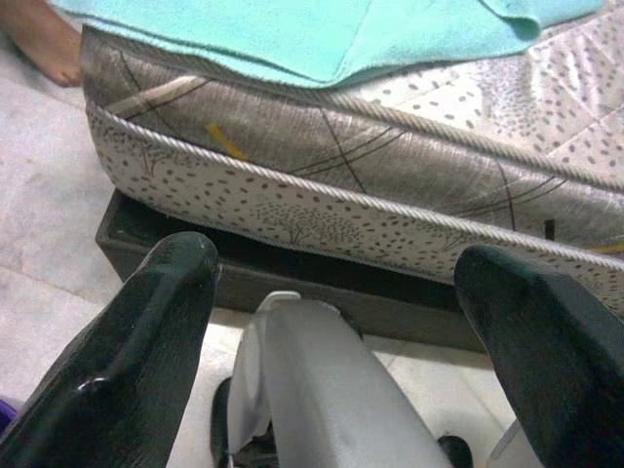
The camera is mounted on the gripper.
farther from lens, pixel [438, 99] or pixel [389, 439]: pixel [438, 99]
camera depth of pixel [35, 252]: 22.6 in
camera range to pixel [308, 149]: 11.7 in
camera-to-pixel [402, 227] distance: 14.3 in
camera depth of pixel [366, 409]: 7.0 in
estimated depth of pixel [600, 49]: 16.7 in
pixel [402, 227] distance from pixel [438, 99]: 4.5 in
